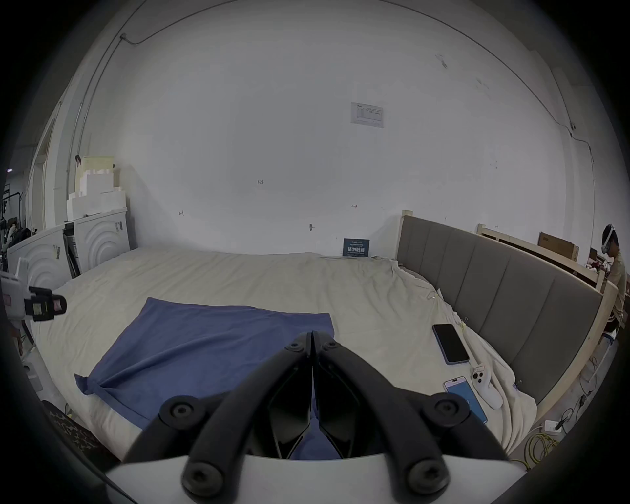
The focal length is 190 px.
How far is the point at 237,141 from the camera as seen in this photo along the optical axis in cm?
102.1

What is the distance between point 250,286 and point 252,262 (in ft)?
1.021

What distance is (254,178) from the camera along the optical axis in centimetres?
110.1

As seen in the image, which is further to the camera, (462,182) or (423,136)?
(462,182)

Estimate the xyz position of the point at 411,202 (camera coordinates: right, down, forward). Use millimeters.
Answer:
(666, -344, 1159)

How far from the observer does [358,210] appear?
3.852ft

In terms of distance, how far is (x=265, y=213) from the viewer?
3.833 ft

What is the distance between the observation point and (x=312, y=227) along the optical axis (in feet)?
3.941

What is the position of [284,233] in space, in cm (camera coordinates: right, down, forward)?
(-20.2, -12.7, 120.7)

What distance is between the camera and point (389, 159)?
1075 millimetres

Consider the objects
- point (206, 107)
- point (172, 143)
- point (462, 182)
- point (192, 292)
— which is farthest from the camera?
point (462, 182)

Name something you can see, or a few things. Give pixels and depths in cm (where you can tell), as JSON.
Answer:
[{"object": "person", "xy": [616, 267]}, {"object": "shirt", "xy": [204, 341], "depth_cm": 40.5}, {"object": "white remote", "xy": [486, 388]}, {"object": "grey headboard", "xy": [494, 289]}]

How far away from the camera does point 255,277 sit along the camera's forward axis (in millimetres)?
816

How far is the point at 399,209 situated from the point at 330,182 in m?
0.505

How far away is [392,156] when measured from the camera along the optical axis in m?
1.068

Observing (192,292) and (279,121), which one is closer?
(192,292)

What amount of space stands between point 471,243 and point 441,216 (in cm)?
83.2

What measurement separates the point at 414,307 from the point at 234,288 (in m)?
0.700
